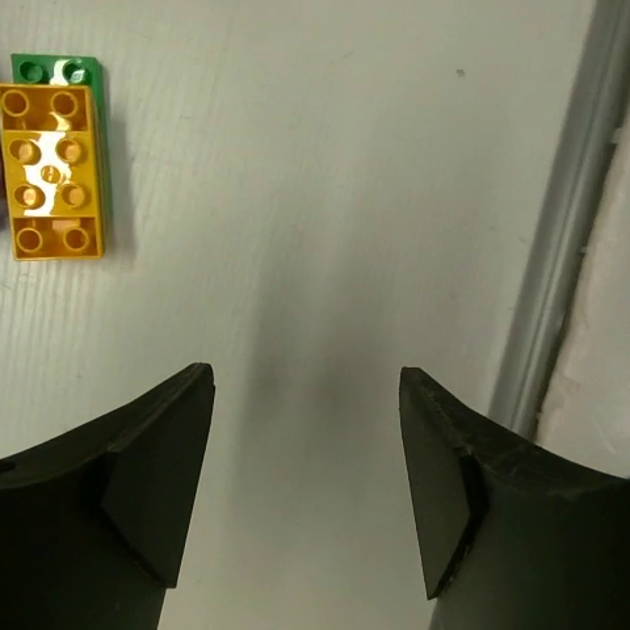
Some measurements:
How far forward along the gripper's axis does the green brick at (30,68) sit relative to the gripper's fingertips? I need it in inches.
5in

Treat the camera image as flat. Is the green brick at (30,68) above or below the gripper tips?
above

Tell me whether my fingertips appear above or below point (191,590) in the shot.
above

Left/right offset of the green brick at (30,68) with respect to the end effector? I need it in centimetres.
left by 11cm

